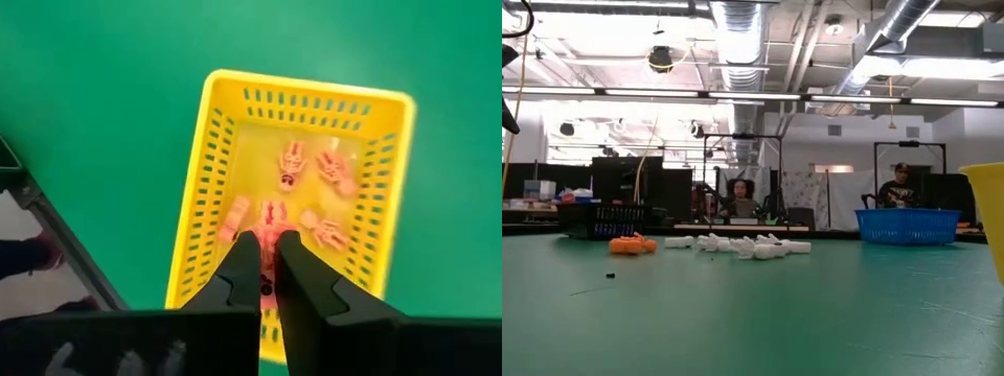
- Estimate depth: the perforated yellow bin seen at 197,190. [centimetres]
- Looks like 19.4 cm.
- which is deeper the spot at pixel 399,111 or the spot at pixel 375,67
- The spot at pixel 375,67 is more distant.
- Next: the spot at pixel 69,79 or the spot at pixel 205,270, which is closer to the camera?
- The spot at pixel 205,270 is closest.
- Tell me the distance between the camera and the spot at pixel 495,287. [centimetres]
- 21.0 cm.
